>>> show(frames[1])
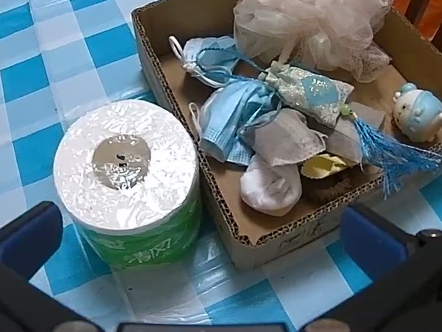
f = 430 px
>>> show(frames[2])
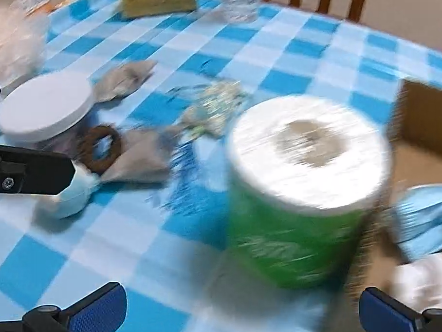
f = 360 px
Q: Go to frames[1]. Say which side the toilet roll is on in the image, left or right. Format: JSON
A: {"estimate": "left"}
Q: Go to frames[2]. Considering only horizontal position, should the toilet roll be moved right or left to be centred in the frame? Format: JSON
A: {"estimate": "left"}
